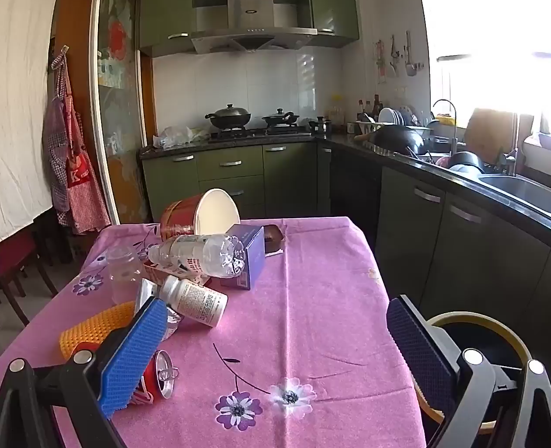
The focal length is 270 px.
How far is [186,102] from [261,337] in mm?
2240

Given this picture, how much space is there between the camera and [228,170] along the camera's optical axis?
1825 millimetres

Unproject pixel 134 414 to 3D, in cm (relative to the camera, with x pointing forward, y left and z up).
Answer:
(17.9, 13.1, -17.7)

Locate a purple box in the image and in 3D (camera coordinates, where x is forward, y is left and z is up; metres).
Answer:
(249, 255), at (0.350, 0.033, -0.041)

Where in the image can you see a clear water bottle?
[197, 255]

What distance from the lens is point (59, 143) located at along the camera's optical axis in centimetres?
105.3

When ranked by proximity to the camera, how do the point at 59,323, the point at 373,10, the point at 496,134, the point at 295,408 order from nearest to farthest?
the point at 295,408, the point at 59,323, the point at 496,134, the point at 373,10

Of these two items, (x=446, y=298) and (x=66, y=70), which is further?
(x=66, y=70)

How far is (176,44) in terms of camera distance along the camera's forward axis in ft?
5.391

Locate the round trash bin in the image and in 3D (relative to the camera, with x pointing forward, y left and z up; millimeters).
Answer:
(481,331), at (324, -344, -178)

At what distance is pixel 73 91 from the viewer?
986 millimetres

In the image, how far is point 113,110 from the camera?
50.59 inches

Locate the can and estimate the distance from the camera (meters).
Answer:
[158,379], 0.193 meters

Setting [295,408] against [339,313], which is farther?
[339,313]

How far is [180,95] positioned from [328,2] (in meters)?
1.476

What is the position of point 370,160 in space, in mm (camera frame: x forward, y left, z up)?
(1173, -441, 293)

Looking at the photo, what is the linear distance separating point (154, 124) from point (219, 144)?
0.785m

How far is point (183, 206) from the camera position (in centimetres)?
40.6

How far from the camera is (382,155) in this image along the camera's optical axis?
3.481 ft

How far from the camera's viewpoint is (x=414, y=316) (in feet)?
0.281

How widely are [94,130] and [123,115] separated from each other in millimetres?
442
